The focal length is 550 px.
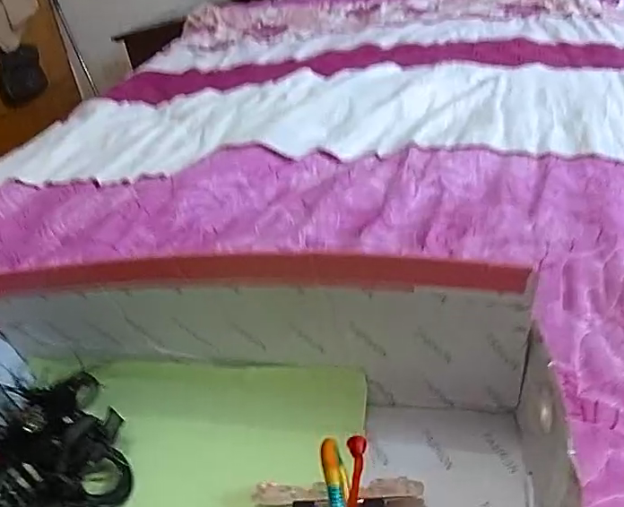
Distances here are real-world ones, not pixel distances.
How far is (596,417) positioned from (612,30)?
2.863ft

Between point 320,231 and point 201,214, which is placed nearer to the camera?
point 320,231

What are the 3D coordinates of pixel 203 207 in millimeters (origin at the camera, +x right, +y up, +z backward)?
(-82, 37, -416)

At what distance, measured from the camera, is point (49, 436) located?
0.21 meters

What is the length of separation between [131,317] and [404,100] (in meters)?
0.41

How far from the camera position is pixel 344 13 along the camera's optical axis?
3.926 ft

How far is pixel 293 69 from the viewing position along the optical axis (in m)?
0.81

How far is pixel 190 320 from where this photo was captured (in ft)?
0.76

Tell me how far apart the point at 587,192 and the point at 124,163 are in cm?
46.3

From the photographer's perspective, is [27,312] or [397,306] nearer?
[397,306]

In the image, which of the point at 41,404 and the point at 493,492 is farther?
the point at 41,404

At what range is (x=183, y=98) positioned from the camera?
778mm

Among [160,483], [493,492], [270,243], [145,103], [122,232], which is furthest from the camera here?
[145,103]

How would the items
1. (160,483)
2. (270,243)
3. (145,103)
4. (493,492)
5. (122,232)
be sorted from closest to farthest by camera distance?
(493,492) < (160,483) < (270,243) < (122,232) < (145,103)

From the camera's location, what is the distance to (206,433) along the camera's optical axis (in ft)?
0.77

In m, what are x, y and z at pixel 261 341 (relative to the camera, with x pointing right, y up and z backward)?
(-0.021, -0.037, -0.229)

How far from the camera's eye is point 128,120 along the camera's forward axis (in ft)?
2.42

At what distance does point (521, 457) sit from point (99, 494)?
0.591 ft

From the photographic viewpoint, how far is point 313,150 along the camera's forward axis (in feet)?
1.58

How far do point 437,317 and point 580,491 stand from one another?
81 mm

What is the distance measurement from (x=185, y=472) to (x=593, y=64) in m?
0.69

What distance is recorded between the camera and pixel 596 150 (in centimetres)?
41.5

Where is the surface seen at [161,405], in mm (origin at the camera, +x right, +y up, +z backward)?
(-73, -71, -250)
